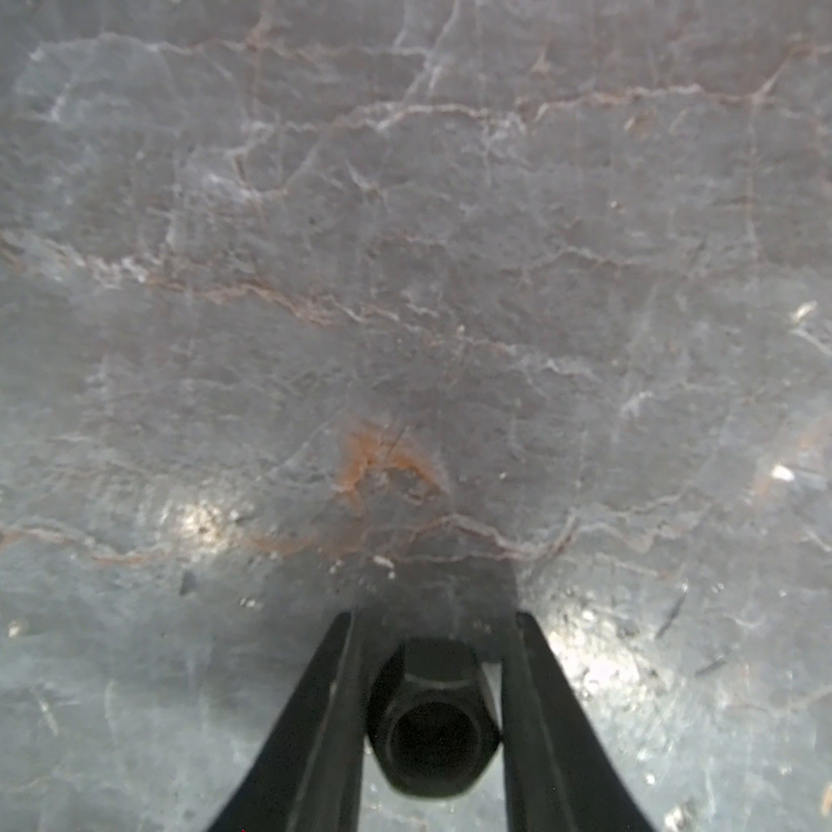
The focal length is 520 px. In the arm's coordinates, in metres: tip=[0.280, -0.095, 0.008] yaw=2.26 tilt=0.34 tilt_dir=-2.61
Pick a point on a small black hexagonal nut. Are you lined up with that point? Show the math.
Small black hexagonal nut: at (432, 723)
Where the gripper would land: (425, 650)
Error right in the image ≈ 0.001 m
Error up in the image ≈ -0.008 m
Image right, in the arm's axes = (cos(yaw), sin(yaw)) = (cos(2.26), sin(2.26)) = (-0.636, 0.772)
Image up, in the arm's axes = (-sin(yaw), cos(yaw)) = (-0.772, -0.636)
Move = error right × image right + error up × image up = 0.001 × (-0.636, 0.772) + (-0.008) × (-0.772, -0.636) = (0.006, 0.006) m
Goal = tip + move = (0.280, -0.095) + (0.006, 0.006) = (0.286, -0.089) m
Length of the move = √(0.006² + 0.006²) = 0.008 m
Lined up (within 0.02 m)? 0.008 < 0.02, so yes
